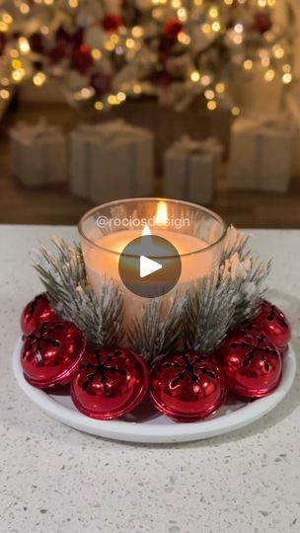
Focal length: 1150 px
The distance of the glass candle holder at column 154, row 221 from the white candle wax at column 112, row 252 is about 0.081 m.
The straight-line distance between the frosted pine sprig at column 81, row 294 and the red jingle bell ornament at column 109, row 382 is 0.063 m.
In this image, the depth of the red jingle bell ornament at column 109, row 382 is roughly 0.753 m.
